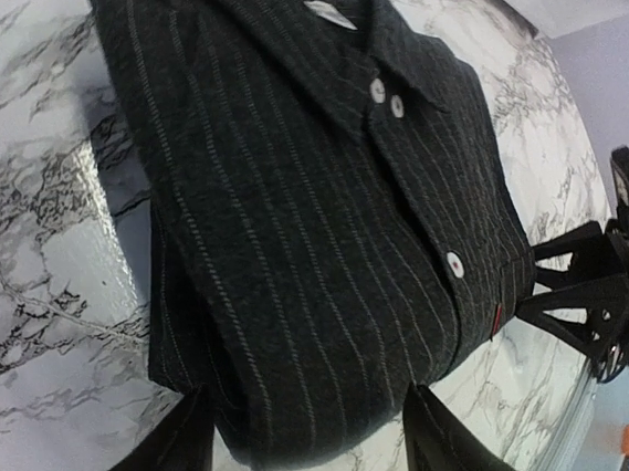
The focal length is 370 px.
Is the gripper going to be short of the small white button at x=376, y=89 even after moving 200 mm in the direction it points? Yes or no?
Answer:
no
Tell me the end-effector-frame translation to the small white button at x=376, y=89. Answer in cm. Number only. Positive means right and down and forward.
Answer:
[2.9, -7.2, 9.6]
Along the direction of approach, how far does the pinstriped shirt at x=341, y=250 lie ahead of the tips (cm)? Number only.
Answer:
3.4
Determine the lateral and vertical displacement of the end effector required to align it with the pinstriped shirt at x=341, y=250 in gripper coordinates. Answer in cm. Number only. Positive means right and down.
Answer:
[1.0, -3.1]
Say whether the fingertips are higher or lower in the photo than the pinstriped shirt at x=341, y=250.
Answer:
lower
